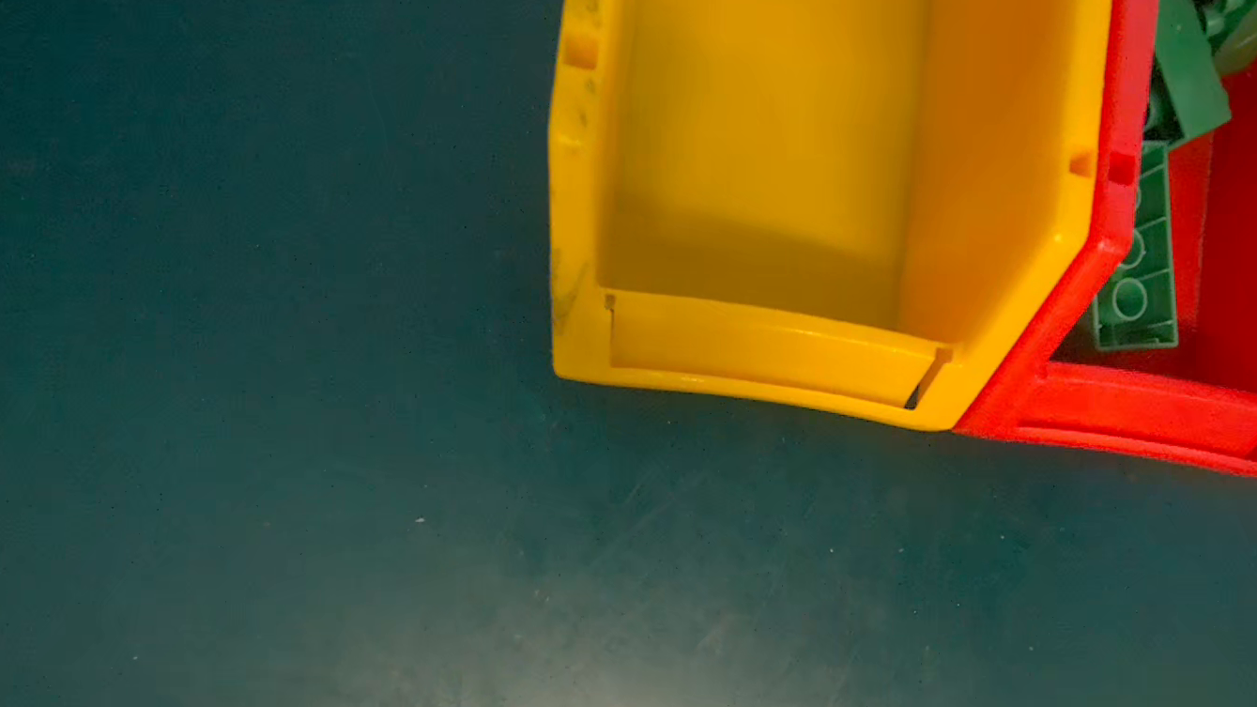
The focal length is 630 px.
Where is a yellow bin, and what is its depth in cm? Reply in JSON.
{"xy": [835, 40], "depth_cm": 21.6}
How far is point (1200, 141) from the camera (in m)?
0.233
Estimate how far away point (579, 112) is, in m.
0.126
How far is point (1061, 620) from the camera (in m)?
0.233
